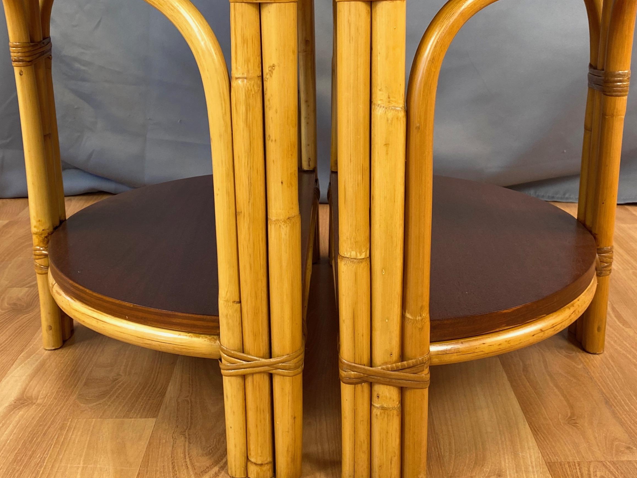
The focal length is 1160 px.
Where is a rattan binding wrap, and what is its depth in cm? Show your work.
Location: (387, 373)
Endpoints: (340, 373), (428, 373)
Size in pixels = 428 - 340 = 88 px
Physical size: about 8.5 cm
Distance from the camera = focal length * physical size / size in pixels = 1160 * 8.5 / 88 = 112.0 cm
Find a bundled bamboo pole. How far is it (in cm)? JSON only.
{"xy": [387, 208], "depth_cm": 107.3}
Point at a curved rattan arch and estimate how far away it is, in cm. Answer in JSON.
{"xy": [421, 169], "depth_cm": 107.8}
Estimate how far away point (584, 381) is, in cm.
135.1
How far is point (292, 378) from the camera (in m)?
1.135
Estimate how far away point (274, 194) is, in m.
1.087
